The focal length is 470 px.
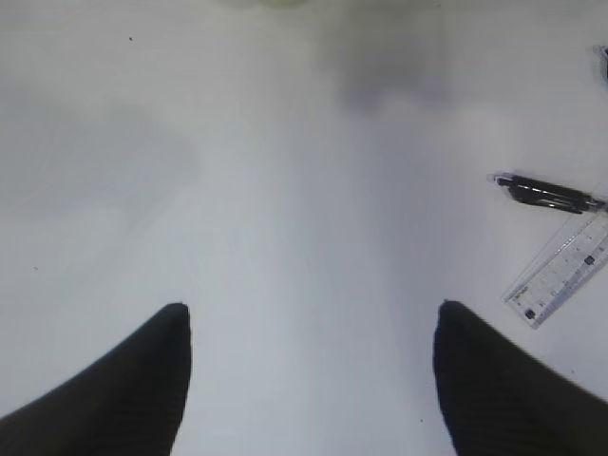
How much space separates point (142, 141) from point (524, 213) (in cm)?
24.9

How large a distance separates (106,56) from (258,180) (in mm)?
122

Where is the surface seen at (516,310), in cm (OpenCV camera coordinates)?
(13.8, 6.3, 30.6)

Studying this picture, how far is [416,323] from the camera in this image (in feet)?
1.01

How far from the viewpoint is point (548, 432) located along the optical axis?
0.07m

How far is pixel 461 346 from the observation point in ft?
0.33

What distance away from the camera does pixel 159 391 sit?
0.10 meters

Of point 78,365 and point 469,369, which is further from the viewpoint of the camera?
point 78,365

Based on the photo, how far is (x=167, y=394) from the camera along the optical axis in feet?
0.34

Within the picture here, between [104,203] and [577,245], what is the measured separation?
0.997ft

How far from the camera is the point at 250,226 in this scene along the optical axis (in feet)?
0.99

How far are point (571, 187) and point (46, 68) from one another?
340 millimetres

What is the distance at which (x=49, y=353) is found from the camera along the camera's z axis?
0.31 metres

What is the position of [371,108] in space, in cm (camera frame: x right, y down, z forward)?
(4.3, -6.6, 29.8)

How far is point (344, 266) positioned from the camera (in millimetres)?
304

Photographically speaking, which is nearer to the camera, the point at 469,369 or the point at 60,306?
the point at 469,369

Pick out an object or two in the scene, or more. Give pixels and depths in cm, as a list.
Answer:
- ruler (562, 271): 30.4 cm
